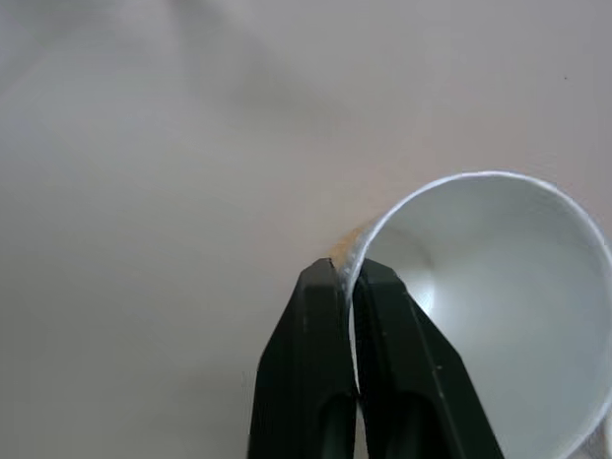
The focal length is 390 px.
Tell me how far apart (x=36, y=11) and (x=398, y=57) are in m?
0.147

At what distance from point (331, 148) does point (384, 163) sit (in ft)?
0.086

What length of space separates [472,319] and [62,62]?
7.15 inches

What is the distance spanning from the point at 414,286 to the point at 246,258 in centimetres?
7.2

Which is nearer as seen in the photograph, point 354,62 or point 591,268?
point 591,268

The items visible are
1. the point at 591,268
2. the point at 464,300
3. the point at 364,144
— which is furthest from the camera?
the point at 364,144

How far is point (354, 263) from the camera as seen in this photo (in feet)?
0.279

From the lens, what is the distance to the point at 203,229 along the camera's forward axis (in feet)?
0.548

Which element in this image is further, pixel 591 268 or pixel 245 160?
pixel 245 160

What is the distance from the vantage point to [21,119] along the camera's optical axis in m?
0.147

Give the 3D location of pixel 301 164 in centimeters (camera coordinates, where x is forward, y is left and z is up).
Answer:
(17.3, 0.2, 2.9)

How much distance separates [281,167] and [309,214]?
2.4 centimetres

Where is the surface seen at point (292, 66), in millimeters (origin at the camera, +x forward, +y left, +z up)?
(167, 6, 70)

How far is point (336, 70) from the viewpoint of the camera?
0.561 feet

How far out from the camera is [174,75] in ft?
0.517

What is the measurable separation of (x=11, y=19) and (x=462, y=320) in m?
0.201

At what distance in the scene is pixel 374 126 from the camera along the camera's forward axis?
17.8 centimetres

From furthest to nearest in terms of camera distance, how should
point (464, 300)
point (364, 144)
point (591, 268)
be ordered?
point (364, 144), point (464, 300), point (591, 268)

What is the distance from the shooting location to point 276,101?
168 mm

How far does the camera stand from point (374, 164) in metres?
0.180

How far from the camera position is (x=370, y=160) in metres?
0.179

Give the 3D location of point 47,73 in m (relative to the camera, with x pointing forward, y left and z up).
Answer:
(0.147, 0.100, 0.060)
